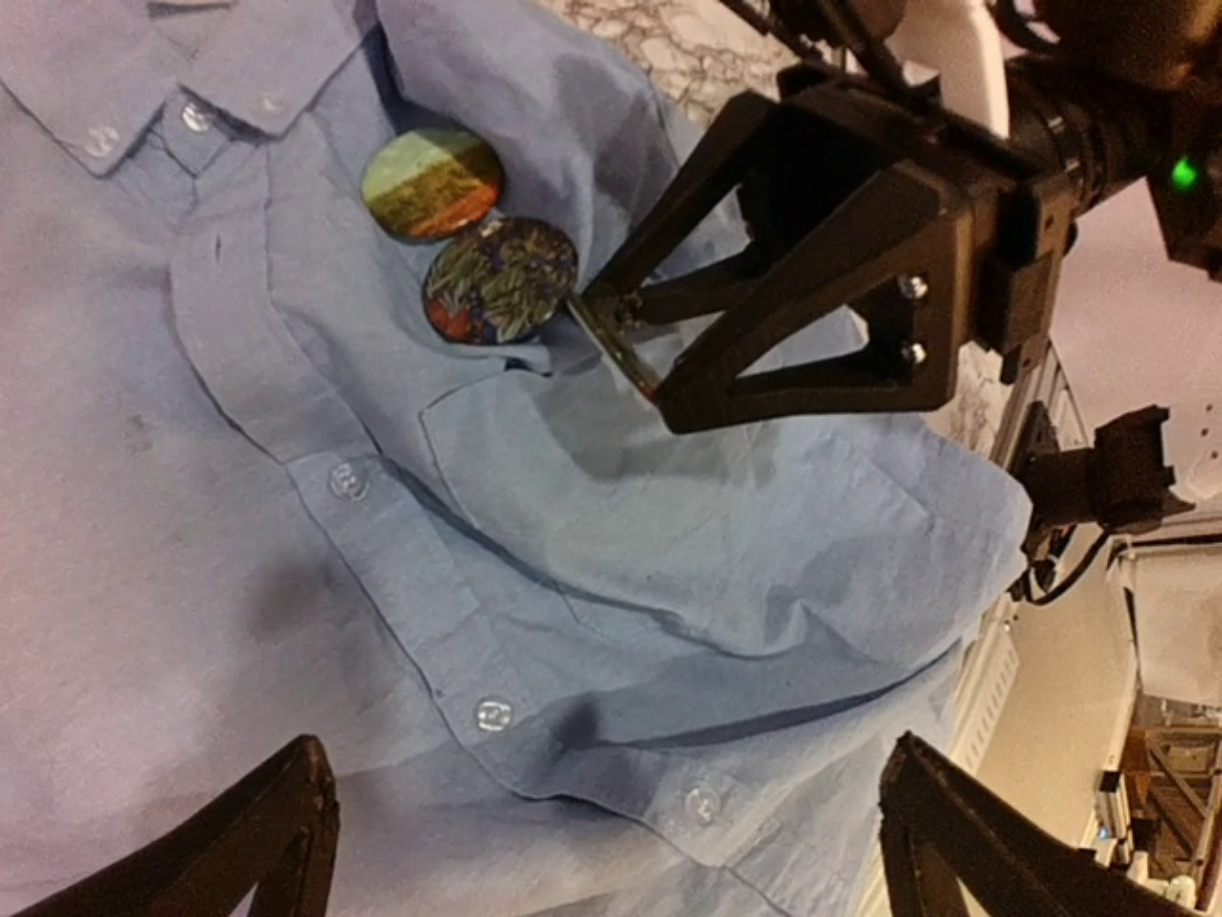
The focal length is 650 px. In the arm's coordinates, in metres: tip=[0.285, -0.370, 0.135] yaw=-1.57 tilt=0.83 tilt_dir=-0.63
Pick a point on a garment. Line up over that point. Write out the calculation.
Garment: pixel (608, 663)
Where the gripper would land: (413, 685)
Error right in the image: about 0.067 m
Error up in the image: about 0.006 m
Image right, in the arm's axes = (cos(yaw), sin(yaw)) = (cos(-1.57), sin(-1.57)) = (0.001, -1.000)
Image up, in the arm's axes = (-sin(yaw), cos(yaw)) = (1.000, 0.001)
Move = error right * image right + error up * image up = 0.067 * (0.001, -1.000) + 0.006 * (1.000, 0.001) = (0.006, -0.067) m
Target = tip + move = (0.285, -0.370) + (0.006, -0.067) = (0.291, -0.437) m
Distance to move = sqrt(0.006^2 + (-0.067)^2) = 0.067 m
Lined up before moving (within 0.02 m)? 0.067 >= 0.02, so no
